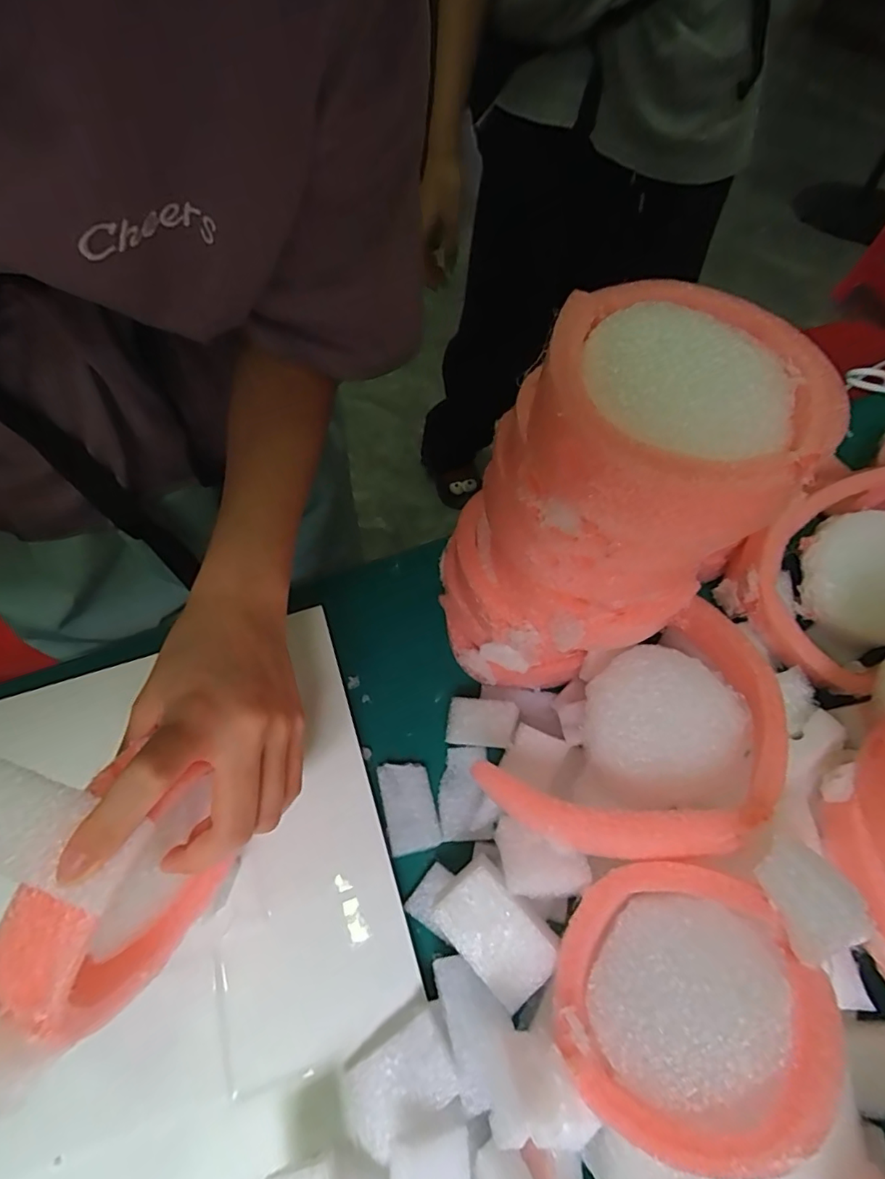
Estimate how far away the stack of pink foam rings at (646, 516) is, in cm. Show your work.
Edge pixels: (781, 319), (457, 661)
Real size ≈ 22.9 cm
Size in pixels = √((781 - 457)² + (661 - 319)²) = 471 px
Focal length ≈ 560 px
Distance = focal length × real size / size in pixels = 560 × 22.9 / 471 = 27.2 cm
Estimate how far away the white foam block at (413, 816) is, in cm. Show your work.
Edge pixels: (398, 764), (417, 853)
Real size ≈ 5.0 cm
Size in pixels = √((417 - 398)² + (853 - 764)²) = 91 px
Distance = focal length × real size / size in pixels = 560 × 5.0 / 91 = 30.8 cm
